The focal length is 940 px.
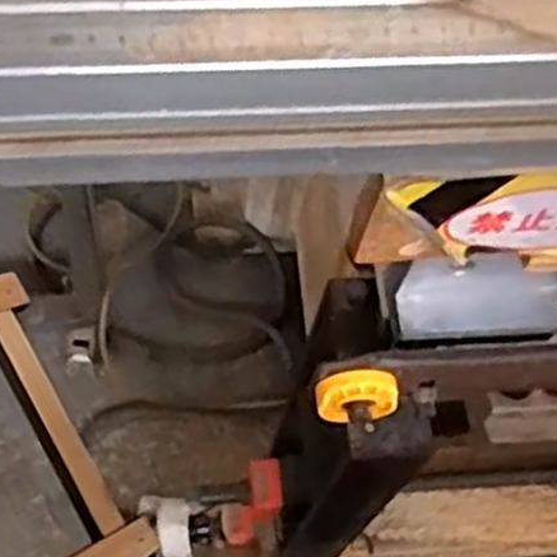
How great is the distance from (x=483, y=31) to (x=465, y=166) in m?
0.078

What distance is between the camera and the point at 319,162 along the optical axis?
39.0cm

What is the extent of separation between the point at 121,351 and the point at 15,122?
1.312 m

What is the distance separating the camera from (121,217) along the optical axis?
1696 mm

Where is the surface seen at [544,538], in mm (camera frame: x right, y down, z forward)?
(296, 289, 1038)

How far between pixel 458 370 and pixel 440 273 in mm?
62

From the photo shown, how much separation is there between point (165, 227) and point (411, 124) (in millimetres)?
1405

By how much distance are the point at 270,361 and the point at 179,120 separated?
53.80 inches

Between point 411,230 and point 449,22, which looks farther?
point 411,230

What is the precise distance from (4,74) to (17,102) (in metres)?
0.014

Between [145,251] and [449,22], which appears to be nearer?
[449,22]

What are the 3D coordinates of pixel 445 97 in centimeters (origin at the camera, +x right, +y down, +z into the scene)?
(6.2, -6.7, 36.4)

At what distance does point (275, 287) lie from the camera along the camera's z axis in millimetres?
1727

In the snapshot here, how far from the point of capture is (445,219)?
0.445 meters

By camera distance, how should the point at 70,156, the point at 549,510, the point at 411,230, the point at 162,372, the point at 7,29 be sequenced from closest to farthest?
the point at 7,29, the point at 70,156, the point at 411,230, the point at 549,510, the point at 162,372

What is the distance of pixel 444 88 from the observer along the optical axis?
0.360m

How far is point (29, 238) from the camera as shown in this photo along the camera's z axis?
175.5 centimetres

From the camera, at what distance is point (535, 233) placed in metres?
0.468

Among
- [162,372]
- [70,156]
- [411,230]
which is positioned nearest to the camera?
[70,156]

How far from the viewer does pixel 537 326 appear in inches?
22.98

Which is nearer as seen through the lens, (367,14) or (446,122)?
(367,14)

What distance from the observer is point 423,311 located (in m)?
0.569

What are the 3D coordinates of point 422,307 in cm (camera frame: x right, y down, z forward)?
(8.6, 1.8, 57.0)
